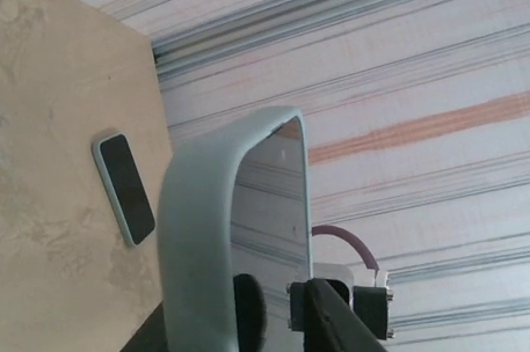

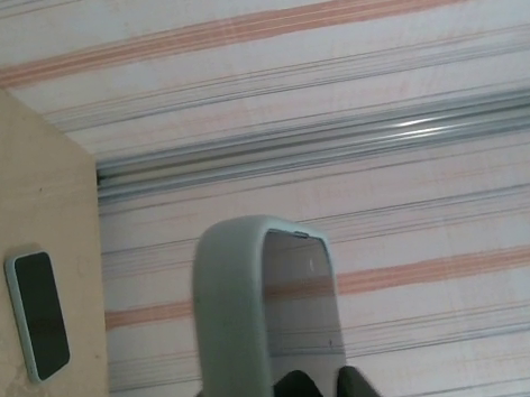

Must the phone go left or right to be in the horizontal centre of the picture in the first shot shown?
right
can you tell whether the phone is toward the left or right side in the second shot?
left
